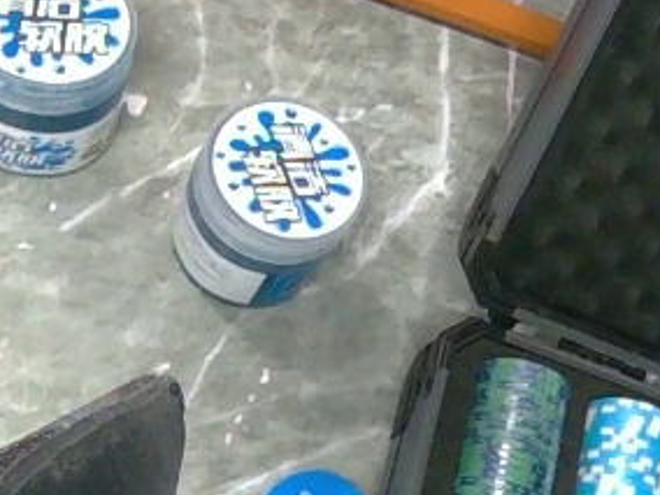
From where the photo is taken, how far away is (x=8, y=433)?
39.3cm

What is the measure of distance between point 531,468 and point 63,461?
28.9cm

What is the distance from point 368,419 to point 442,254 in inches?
3.60

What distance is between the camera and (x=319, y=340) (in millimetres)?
443

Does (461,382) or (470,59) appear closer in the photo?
(461,382)

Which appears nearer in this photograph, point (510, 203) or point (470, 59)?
point (510, 203)

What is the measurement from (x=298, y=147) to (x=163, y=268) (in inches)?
3.32

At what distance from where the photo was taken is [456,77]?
524 mm

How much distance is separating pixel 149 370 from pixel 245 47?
0.543 ft

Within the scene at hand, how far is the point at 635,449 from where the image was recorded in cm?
39.0

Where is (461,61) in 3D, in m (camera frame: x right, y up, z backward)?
(0.071, 0.098, -0.529)

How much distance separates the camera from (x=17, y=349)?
40.6 cm

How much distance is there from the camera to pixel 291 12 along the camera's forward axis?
50.8cm

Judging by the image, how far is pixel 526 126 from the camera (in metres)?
0.41

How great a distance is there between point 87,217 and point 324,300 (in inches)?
4.13

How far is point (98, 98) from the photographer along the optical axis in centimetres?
39.5

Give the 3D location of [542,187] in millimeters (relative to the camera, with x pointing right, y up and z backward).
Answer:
(90, 25, -415)

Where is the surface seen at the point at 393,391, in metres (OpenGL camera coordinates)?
(0.029, -0.064, -0.443)

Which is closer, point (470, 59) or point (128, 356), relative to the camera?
point (128, 356)

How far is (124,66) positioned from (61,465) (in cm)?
30.2

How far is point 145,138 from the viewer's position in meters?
0.46
